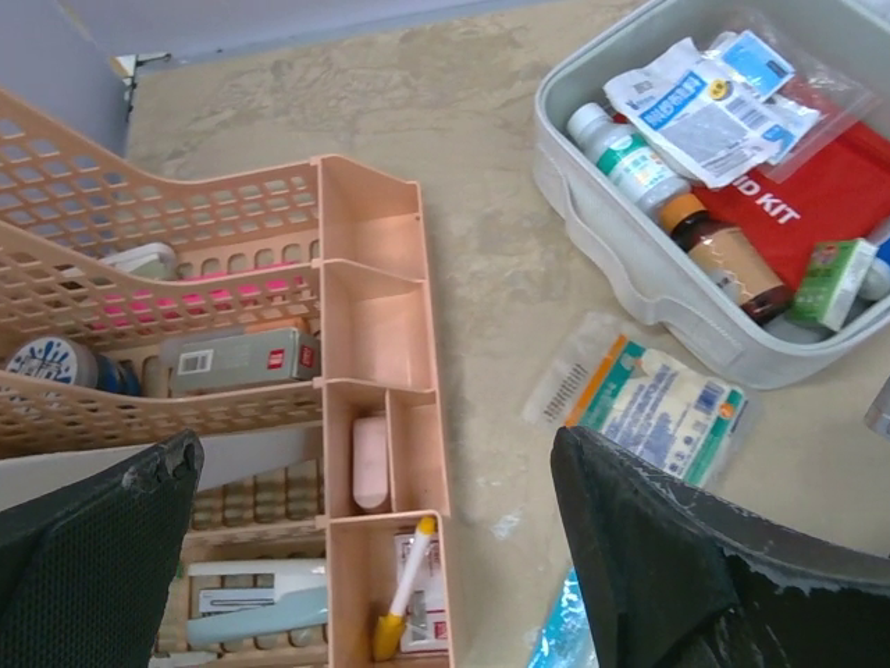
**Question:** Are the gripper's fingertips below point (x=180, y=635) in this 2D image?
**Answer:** no

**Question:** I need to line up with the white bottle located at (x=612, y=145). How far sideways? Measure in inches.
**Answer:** right by 5.7

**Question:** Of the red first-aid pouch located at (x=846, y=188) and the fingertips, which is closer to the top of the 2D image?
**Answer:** the red first-aid pouch located at (x=846, y=188)

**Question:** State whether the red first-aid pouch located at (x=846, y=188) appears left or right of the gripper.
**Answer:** right

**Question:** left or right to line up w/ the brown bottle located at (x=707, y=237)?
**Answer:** right

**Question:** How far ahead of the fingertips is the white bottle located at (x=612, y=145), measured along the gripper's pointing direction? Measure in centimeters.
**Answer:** 30.3

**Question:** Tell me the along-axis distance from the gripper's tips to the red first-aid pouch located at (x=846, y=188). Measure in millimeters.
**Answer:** 268

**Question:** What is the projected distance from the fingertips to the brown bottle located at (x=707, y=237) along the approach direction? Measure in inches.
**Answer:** 8.9

